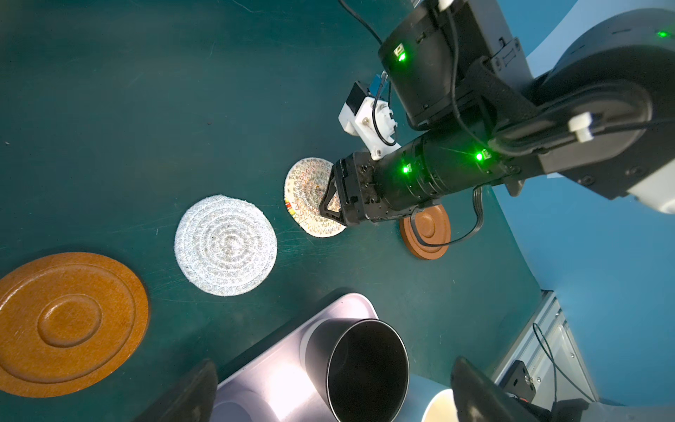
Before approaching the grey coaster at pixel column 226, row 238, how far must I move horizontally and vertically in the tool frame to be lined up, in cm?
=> Left by 11.6 centimetres; down by 3.7 centimetres
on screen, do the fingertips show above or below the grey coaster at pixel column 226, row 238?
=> Below
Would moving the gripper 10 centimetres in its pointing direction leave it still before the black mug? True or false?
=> True
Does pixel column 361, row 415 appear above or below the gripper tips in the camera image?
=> Below
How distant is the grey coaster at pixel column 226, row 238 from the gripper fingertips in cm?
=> 21.3 centimetres
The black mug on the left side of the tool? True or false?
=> False
